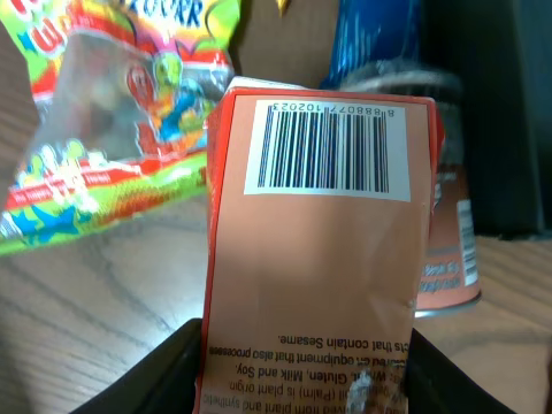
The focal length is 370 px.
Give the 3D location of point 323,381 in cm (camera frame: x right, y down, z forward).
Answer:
(1.0, 3.8, 8.1)

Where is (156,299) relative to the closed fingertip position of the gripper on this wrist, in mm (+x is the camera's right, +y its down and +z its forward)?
(-72, 19, 122)

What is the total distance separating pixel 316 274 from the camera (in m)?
0.083

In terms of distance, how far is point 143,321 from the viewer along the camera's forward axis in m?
0.217

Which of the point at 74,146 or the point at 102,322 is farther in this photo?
the point at 102,322

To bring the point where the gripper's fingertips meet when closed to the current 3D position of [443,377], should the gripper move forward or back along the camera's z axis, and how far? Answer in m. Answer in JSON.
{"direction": "back", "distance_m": 0.033}

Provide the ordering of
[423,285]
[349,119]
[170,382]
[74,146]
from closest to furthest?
[170,382]
[349,119]
[423,285]
[74,146]

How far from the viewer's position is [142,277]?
217 mm

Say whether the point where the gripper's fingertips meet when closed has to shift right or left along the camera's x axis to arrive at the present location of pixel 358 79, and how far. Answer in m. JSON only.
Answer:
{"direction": "right", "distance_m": 0.031}

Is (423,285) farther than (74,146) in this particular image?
No

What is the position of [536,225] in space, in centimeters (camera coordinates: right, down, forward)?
(10.4, 0.8, 14.3)

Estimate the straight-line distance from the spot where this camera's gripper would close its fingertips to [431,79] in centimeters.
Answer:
11.6

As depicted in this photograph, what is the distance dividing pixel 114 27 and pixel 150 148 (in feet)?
0.212

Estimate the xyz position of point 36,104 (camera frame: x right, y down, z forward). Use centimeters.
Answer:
(-13.6, -5.8, 21.7)

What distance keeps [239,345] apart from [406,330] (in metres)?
0.037

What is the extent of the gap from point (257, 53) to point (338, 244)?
167mm

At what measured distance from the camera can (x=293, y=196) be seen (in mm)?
86

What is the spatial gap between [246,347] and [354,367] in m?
0.024

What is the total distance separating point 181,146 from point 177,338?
0.108 meters

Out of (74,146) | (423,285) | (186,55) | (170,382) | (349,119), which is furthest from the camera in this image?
(186,55)

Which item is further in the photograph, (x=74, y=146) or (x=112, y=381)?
(x=112, y=381)

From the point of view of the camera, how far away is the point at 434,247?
14.9cm

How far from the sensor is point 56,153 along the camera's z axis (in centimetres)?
17.0

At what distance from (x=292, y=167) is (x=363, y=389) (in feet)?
0.170

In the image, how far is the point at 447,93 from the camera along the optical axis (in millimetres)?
151

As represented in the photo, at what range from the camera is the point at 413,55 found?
16.3 centimetres

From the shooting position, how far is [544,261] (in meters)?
0.214
